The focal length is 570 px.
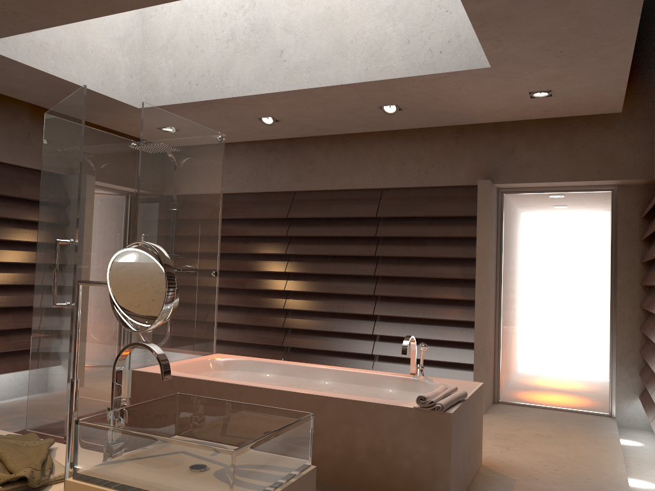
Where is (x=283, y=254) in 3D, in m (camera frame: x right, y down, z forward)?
(-0.46, 0.09, 5.91)

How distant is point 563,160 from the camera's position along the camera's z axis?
4.88 metres

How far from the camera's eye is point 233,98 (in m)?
4.49

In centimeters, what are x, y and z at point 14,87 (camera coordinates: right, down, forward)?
(-244, -123, 441)

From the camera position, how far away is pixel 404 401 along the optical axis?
2901 millimetres

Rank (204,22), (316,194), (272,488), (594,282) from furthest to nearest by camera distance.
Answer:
(316,194) > (594,282) > (204,22) > (272,488)

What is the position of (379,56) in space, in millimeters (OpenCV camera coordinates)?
(364, -1319, 3958)

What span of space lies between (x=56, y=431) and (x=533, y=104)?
13.1ft

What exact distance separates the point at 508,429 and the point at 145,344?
12.1 ft

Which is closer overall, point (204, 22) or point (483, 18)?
point (483, 18)

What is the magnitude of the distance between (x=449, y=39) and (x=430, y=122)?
1258 millimetres

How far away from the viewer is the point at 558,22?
9.73 feet

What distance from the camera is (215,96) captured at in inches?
178

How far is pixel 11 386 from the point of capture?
199 inches

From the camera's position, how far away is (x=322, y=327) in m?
5.67

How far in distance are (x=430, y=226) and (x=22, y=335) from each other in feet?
12.5

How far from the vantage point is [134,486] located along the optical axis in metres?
1.14

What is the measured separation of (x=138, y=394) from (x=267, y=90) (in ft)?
7.76

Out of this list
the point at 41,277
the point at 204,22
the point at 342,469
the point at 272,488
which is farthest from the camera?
the point at 204,22

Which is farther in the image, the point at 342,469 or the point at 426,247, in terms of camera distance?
the point at 426,247

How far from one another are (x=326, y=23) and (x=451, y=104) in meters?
1.15

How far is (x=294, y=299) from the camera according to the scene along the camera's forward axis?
19.2 ft

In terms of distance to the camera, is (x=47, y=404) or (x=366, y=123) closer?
(x=47, y=404)
